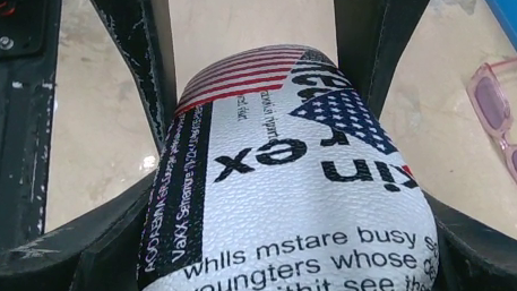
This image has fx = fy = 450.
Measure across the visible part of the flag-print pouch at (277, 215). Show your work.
Real size ≈ 5.9 cm
Opposite edges: (147, 215), (431, 215)
Size in pixels = 431 - 147 = 284 px
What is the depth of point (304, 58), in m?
0.15
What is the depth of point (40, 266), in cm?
6.6
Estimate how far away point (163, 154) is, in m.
0.12
